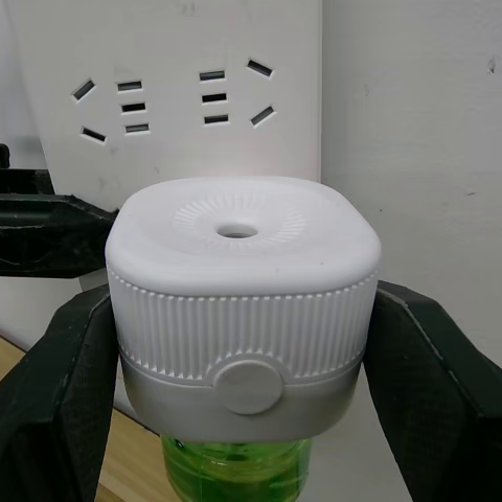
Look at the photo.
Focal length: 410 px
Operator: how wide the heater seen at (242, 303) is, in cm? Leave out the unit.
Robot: 5.0
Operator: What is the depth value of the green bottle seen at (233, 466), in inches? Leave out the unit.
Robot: 3.7
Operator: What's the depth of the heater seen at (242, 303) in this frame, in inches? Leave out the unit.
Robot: 2.7
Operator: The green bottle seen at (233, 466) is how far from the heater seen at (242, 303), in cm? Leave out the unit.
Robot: 4.8
